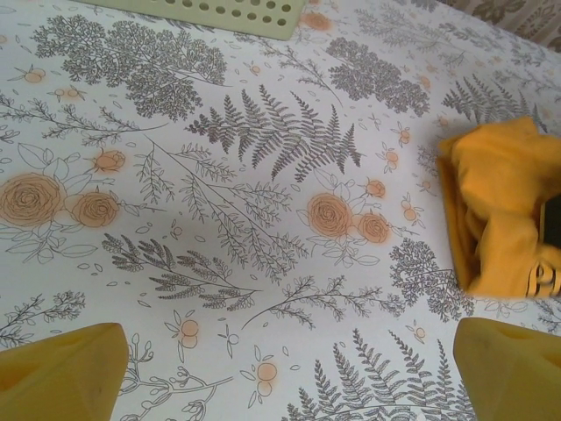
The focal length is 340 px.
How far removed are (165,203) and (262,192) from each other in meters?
0.075

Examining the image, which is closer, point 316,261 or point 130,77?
point 316,261

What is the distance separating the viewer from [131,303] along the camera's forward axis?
21.7 centimetres

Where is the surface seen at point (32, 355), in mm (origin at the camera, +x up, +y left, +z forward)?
(-31, 54, 73)

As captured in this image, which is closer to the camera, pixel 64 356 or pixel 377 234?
pixel 64 356

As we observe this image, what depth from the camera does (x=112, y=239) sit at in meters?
0.230

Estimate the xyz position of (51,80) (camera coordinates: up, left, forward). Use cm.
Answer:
(10.2, 18.2, 26.4)

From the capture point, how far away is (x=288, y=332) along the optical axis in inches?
9.36

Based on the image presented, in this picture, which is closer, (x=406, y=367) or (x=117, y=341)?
(x=117, y=341)

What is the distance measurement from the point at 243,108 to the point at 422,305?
0.227 m

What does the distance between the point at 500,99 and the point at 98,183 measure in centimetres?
46.1

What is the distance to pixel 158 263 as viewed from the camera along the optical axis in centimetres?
23.2

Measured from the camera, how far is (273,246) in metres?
0.260

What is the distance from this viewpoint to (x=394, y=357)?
252mm

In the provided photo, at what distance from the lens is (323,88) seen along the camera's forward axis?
13.55 inches

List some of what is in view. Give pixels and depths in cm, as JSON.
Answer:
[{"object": "shirt", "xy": [500, 210], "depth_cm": 28.3}]

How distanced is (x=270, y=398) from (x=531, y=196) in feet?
0.918

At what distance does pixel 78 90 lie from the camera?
0.267 m
